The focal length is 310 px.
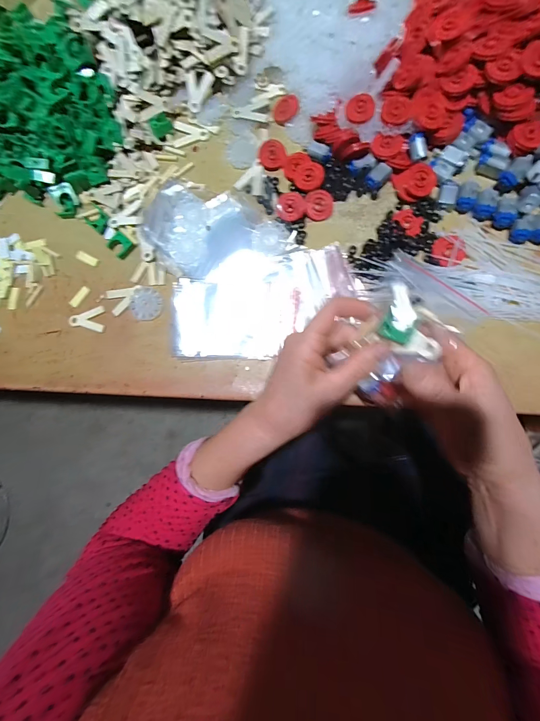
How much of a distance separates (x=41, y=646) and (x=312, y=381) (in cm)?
24.1

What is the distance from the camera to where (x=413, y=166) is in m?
0.335

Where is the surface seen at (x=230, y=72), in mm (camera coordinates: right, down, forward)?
(-46, -338, 369)

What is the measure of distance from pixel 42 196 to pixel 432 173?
18.25 inches

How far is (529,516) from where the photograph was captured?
0.217m

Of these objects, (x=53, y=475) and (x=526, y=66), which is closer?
(x=526, y=66)

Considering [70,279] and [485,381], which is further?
[70,279]

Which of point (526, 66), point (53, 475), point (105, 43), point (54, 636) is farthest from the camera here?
point (53, 475)

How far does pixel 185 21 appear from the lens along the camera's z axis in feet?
1.142

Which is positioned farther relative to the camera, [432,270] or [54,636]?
[432,270]

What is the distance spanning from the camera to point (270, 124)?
374mm

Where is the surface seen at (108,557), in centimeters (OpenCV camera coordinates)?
(-14.0, 17.1, 27.3)

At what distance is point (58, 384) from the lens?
1.211 feet

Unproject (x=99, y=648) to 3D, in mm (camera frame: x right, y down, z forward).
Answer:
(-104, 176, 192)

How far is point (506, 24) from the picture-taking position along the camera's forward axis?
0.310 m

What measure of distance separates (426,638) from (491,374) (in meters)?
0.223

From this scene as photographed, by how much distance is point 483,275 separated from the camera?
1.069 feet

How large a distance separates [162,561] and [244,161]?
439 mm

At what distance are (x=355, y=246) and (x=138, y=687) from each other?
0.387 metres

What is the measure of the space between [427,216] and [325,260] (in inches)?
4.72

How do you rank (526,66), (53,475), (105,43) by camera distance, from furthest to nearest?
(53,475)
(105,43)
(526,66)

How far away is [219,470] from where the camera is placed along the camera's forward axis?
0.290 m

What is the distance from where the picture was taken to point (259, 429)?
26.9 cm
